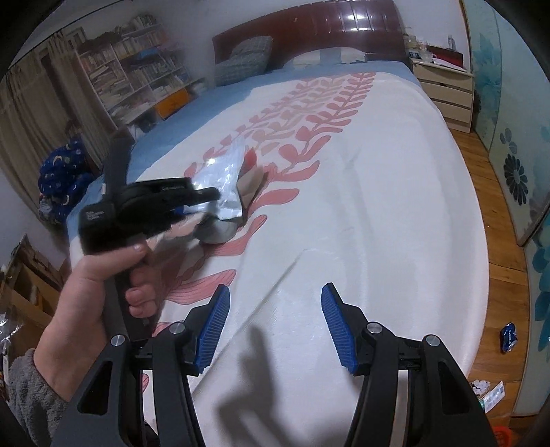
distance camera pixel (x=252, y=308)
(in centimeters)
Around 16.5 centimeters.
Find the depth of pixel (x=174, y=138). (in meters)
Around 0.759 meters.
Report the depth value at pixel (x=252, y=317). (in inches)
Around 6.2 inches.
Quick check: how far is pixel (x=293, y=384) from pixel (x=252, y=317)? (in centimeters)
Around 6.3 centimeters.
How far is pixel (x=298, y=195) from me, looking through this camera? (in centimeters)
Around 25.4 centimeters.
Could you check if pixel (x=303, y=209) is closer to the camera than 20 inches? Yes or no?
Yes.
